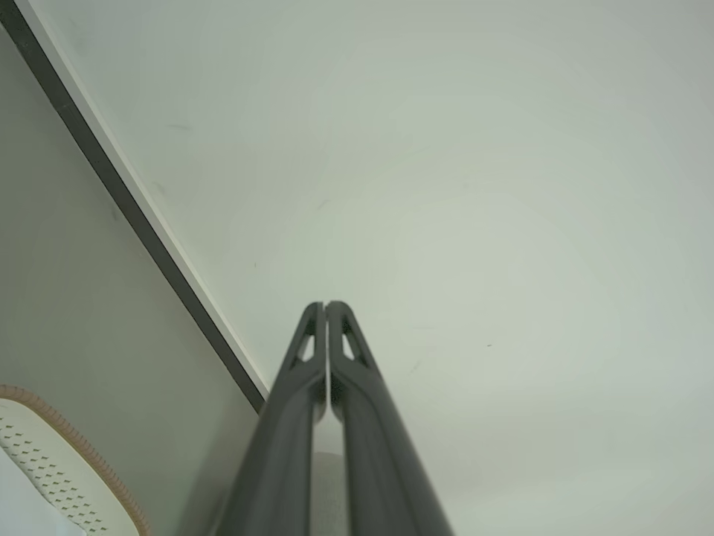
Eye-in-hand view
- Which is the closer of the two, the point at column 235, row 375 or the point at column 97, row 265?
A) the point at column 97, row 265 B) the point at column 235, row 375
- A
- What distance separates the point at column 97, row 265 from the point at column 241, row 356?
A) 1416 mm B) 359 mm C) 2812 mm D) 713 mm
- B
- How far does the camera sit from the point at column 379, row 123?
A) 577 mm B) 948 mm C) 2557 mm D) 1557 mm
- A
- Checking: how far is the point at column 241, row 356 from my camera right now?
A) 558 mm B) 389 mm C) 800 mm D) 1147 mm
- C
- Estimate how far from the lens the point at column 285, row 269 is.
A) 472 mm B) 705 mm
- B
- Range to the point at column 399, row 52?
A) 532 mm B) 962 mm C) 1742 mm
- A
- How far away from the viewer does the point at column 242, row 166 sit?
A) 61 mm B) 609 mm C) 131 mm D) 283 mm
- B
